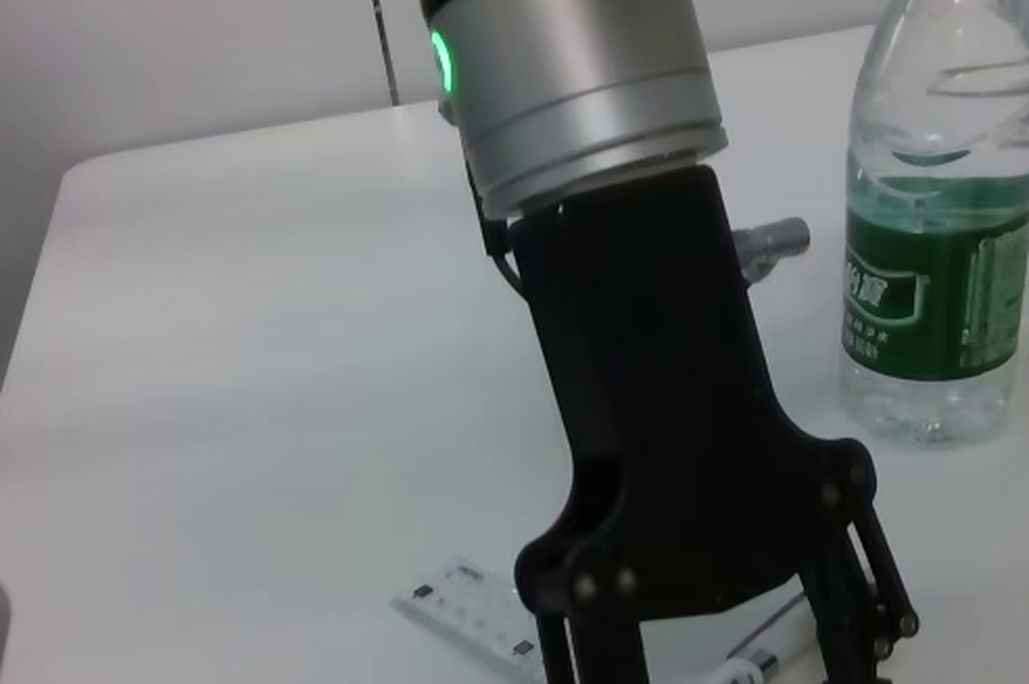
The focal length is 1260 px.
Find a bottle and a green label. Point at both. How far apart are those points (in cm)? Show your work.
Bottle: at (946, 109), depth ~ 37.9 cm
Green label: at (934, 301), depth ~ 40.7 cm
Gap across the image ~ 5.3 cm
Depth gap = 40.7 - 37.9 = 2.8 cm
Straight-line distance = sqrt(gap across the image**2 + depth gap**2) = sqrt(5.3**2 + 2.8**2) = 6.0 cm
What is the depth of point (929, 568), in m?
0.40
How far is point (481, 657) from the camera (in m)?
0.38
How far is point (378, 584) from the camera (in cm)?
41.3
